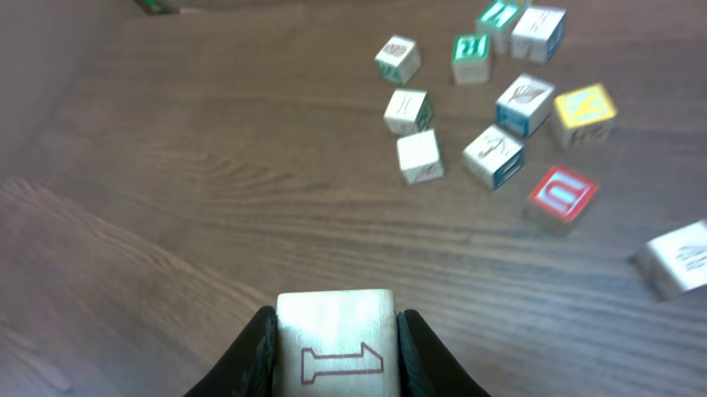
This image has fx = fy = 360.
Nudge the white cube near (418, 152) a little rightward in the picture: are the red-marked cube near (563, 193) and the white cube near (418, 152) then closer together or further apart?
closer together
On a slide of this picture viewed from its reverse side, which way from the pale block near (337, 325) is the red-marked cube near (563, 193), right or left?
left
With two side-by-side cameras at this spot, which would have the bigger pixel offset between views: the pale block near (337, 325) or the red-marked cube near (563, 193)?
the pale block
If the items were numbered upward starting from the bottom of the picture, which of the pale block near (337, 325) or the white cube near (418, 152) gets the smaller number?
the pale block
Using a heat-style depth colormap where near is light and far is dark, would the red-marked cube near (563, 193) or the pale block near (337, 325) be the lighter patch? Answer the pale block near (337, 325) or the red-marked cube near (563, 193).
the pale block
